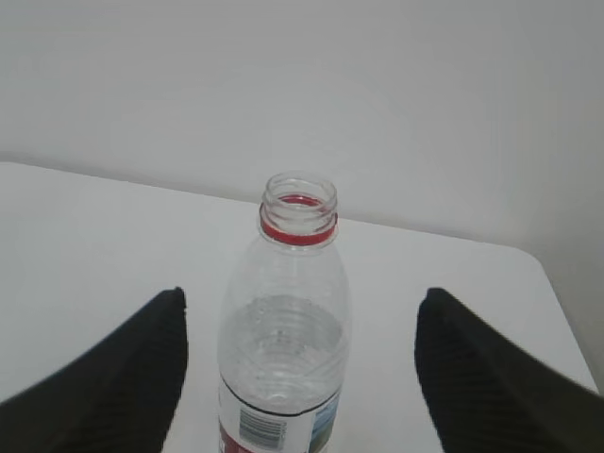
**Question:** Which is closer to the camera if you compare pixel <62, 88> and pixel <41, 285>?
**Answer:** pixel <41, 285>

**Question:** I need to know which of pixel <552, 338> and pixel <92, 95> is farther from the camera.
**Answer:** pixel <92, 95>

**Question:** Tell me if pixel <38, 296> is nearer to the camera than 20 cm.
**Answer:** nope

**Question:** Depth of pixel <589, 285> from the viewer?
**Answer:** 57.7 cm

**Question:** Let me know the depth of pixel <134, 241>.
**Answer:** 48.0 cm

